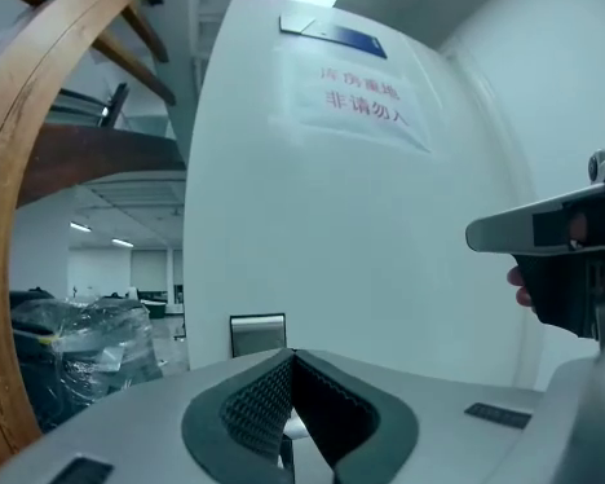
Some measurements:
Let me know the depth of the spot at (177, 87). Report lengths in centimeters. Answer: Approximately 90.5 centimeters.
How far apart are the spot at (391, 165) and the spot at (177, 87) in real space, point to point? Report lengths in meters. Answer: Approximately 1.366 meters.
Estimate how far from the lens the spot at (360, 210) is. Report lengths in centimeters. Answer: The depth is 28.3 centimeters.
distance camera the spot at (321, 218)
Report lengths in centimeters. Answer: Looks like 26.5 centimeters.
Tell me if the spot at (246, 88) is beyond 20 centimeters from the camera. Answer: yes
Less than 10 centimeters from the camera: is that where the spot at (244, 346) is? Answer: no
